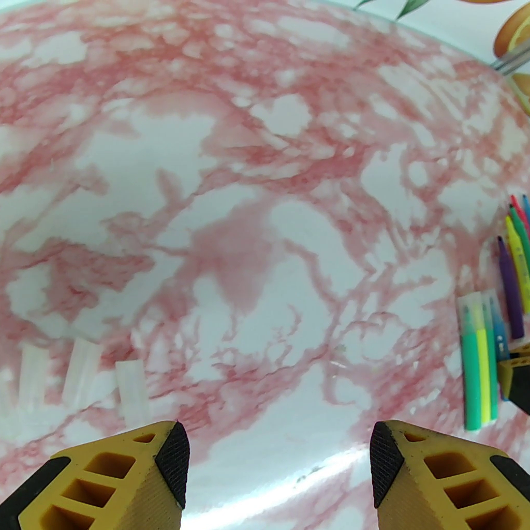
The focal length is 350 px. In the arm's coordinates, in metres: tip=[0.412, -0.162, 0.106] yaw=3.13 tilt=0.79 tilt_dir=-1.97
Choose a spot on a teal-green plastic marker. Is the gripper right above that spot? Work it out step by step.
Teal-green plastic marker: pixel (520, 227)
Where the gripper would land: (193, 392)
Offset right in the image ~ 0.376 m
Offset up in the image ~ 0.155 m
Image right, in the arm's axes = (cos(yaw), sin(yaw)) = (cos(3.13), sin(3.13)) = (-1.000, 0.012)
Image up, in the arm's axes = (-sin(yaw), cos(yaw)) = (-0.012, -1.000)
Move = offset right * image right + offset up * image up = 0.376 * (-1.000, 0.012) + 0.155 * (-0.012, -1.000) = (-0.378, -0.150) m
New position = tip + move = (0.412, -0.162) + (-0.378, -0.150) = (0.034, -0.312) m
Length of the move = sqrt((-0.378)**2 + (-0.150)**2) = 0.407 m
Lined up (within 0.02 m)? 0.407 >= 0.02, so no
